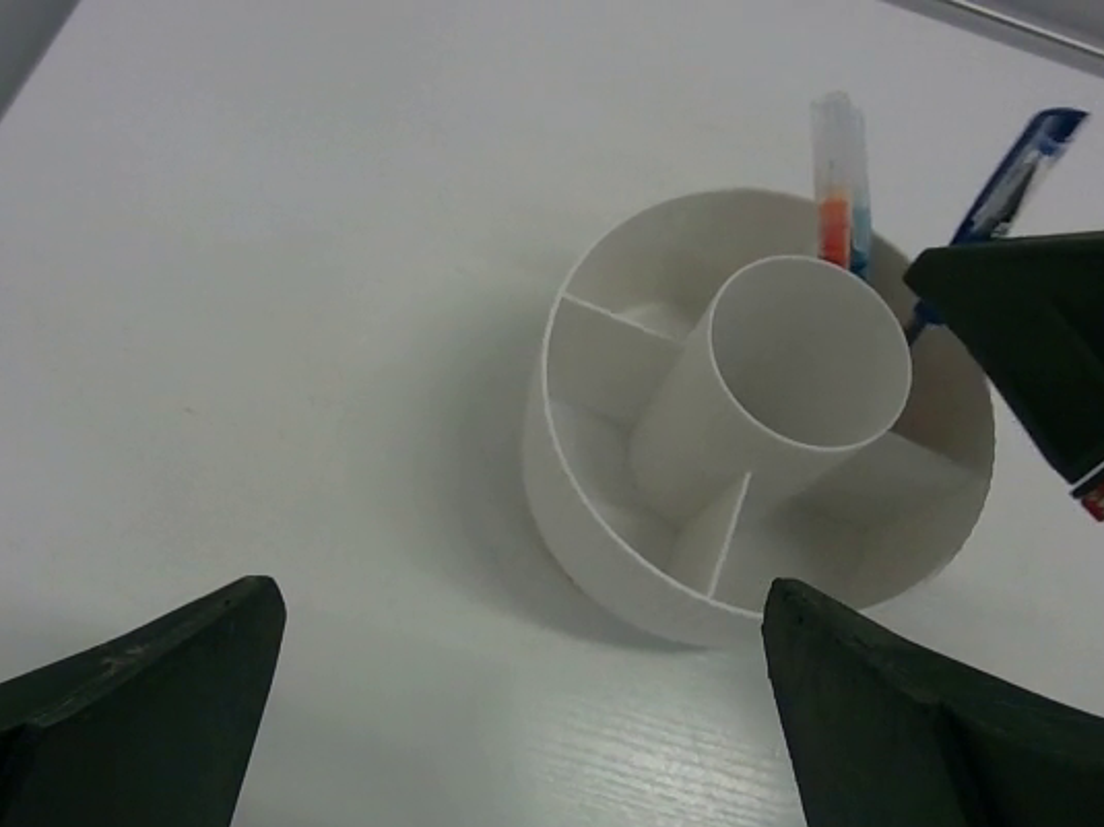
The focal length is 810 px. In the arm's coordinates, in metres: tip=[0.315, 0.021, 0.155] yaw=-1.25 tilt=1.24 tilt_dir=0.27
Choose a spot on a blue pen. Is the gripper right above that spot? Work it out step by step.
Blue pen: pixel (1051, 128)
Going straight down, the gripper lands at: (473, 697)
Offset right in the image ≈ 0.139 m
Offset up in the image ≈ 0.129 m
Image right, in the arm's axes = (cos(yaw), sin(yaw)) = (cos(-1.25), sin(-1.25)) = (0.315, -0.949)
Image up, in the arm's axes = (-sin(yaw), cos(yaw)) = (0.949, 0.315)
Move = offset right × image right + offset up × image up = 0.139 × (0.315, -0.949) + 0.129 × (0.949, 0.315) = (0.166, -0.091) m
New position = tip + move = (0.315, 0.021) + (0.166, -0.091) = (0.481, -0.070) m
Distance to move = √(0.166² + (-0.091)²) = 0.189 m
Lined up (within 0.02 m)? 0.189 ≥ 0.02, so no
